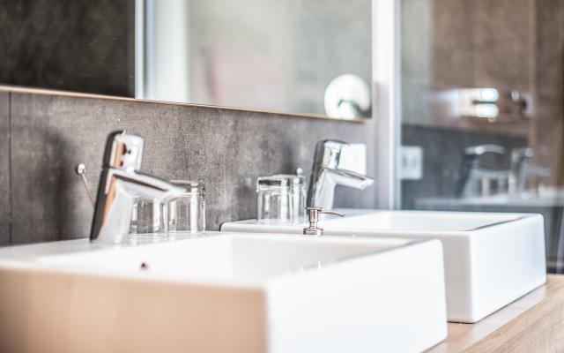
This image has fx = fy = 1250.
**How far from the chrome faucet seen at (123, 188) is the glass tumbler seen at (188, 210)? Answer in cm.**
Approximately 26.9 centimetres

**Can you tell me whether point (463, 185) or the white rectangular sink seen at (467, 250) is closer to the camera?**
The white rectangular sink seen at (467, 250)

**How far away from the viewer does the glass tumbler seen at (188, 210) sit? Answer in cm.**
Approximately 215.3 centimetres

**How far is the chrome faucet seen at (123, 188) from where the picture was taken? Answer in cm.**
Approximately 189.9 centimetres

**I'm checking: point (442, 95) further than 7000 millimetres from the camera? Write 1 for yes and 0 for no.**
0

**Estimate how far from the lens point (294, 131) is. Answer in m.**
Approximately 2.598 metres

